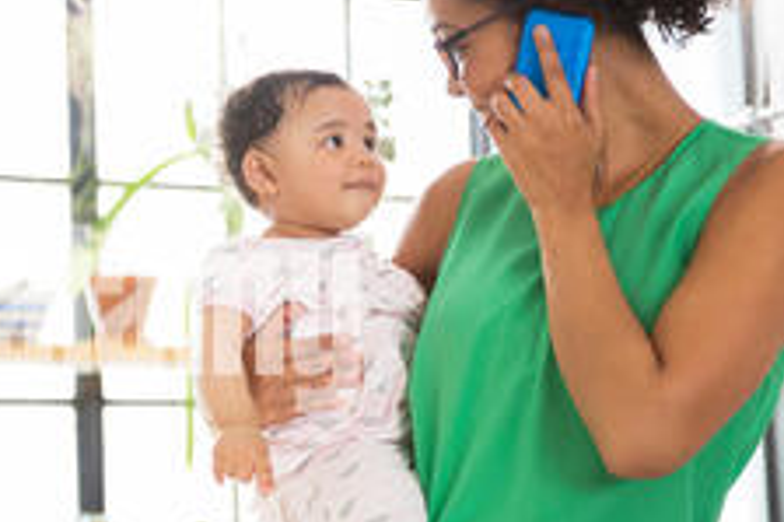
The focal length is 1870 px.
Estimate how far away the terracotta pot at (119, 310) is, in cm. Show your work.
Endpoints: (123, 275), (123, 346)
Real size ~ 14.1 cm
Size in pixels = 346 - 275 = 71 px
Depth = focal length * real size / size in pixels = 1870 * 14.1 / 71 = 371.4 cm
